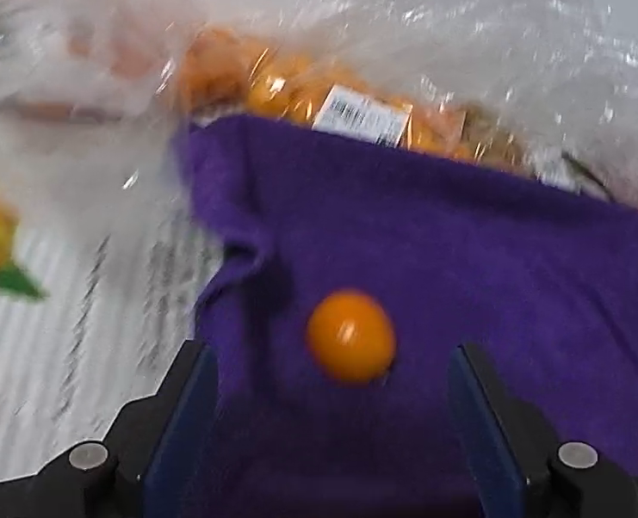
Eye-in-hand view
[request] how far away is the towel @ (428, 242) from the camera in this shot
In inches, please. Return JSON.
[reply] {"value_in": 11.8}
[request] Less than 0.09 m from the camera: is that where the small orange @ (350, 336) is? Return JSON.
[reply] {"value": false}
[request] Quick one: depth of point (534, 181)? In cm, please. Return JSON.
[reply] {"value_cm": 33.8}
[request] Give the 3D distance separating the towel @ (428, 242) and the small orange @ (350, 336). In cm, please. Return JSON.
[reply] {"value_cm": 12.0}
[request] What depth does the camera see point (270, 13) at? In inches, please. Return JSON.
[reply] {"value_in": 14.4}
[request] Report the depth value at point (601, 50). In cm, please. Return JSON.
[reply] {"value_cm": 40.7}
